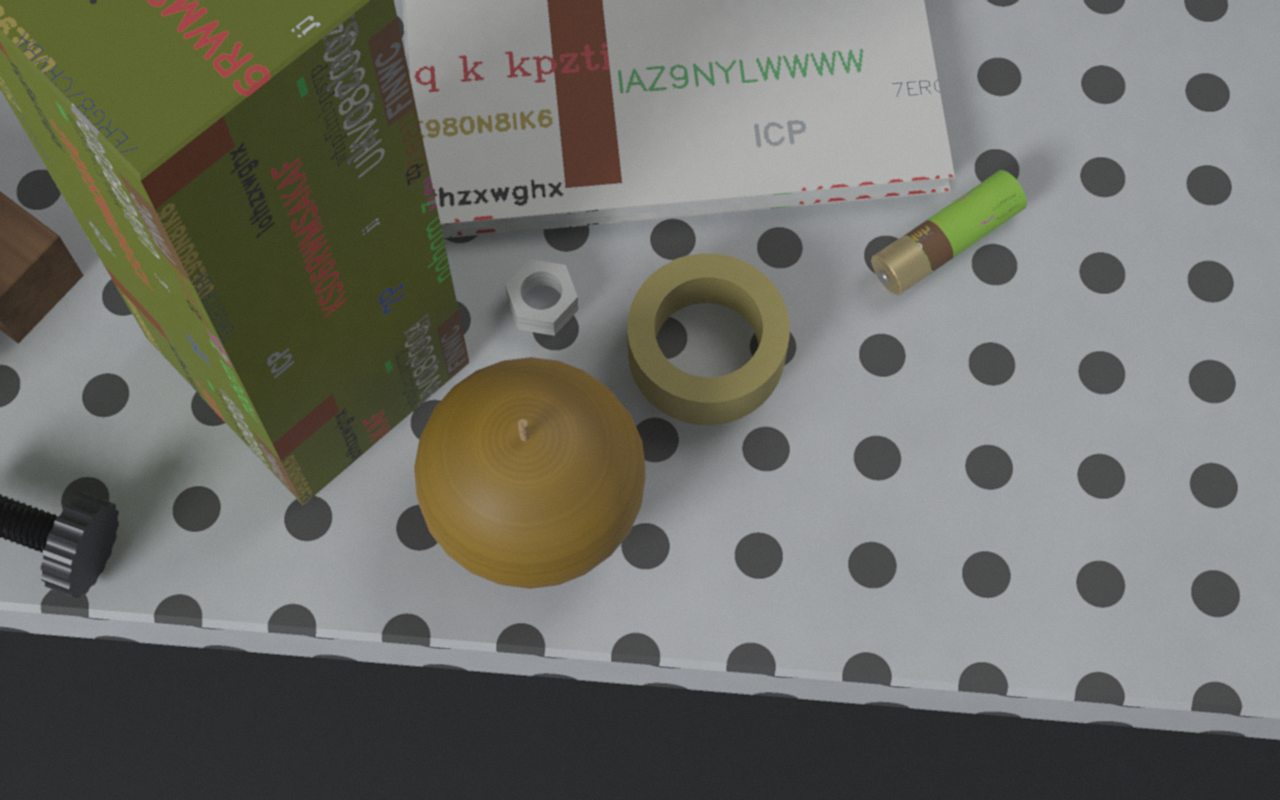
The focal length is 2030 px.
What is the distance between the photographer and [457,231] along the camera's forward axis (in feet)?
2.053

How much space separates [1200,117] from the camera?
0.641 m

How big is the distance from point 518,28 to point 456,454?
16.5 cm

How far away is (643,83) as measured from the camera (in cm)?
63.4

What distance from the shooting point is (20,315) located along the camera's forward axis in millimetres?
604

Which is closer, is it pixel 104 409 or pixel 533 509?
pixel 533 509

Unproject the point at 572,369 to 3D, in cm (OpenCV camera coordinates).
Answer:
(-1.9, -0.8, 56.1)

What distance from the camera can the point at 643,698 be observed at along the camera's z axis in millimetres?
1368

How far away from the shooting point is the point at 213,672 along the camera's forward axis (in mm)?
1374

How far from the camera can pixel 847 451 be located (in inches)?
23.67

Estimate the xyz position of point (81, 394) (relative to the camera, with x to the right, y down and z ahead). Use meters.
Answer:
(-0.168, -0.002, 0.608)

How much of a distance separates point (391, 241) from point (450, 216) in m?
0.112

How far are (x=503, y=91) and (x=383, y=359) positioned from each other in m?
0.117

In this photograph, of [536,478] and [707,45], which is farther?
[707,45]

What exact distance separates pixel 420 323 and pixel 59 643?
90.7cm

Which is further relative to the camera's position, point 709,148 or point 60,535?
point 709,148

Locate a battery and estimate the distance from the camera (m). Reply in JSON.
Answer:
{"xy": [949, 232], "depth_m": 0.611}

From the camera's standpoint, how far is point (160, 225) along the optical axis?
1.384 ft
